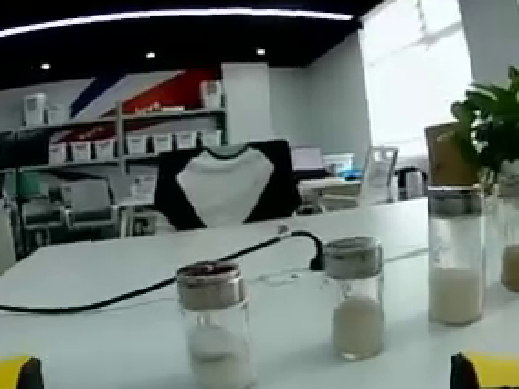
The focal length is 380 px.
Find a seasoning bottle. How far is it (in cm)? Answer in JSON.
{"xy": [454, 205], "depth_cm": 28.4}
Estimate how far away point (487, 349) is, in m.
0.23
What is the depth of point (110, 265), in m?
0.68
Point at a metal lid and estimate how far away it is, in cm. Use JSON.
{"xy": [349, 258], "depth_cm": 26.5}
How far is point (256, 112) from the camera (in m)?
5.27
